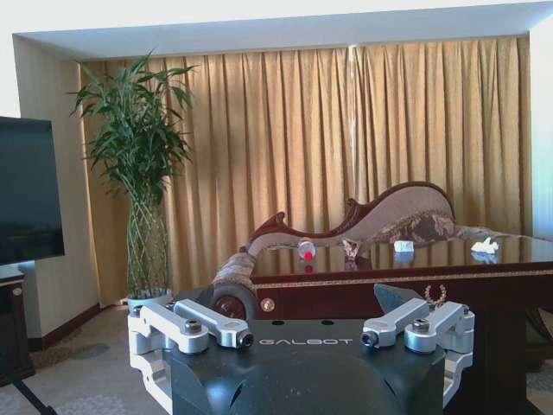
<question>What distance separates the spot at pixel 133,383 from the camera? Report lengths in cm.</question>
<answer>Somewhere near 201.6 cm.</answer>
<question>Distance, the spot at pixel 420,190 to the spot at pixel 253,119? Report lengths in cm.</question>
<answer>Around 160.1 cm.</answer>
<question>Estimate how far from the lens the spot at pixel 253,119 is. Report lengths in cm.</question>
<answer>About 318.8 cm from the camera.</answer>
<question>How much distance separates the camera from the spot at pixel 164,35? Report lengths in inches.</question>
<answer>That's 102.7 in.</answer>
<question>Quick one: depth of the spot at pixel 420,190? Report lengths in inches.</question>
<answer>I'd estimate 104.6 in.</answer>
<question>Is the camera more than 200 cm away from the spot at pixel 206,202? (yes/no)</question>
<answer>yes</answer>
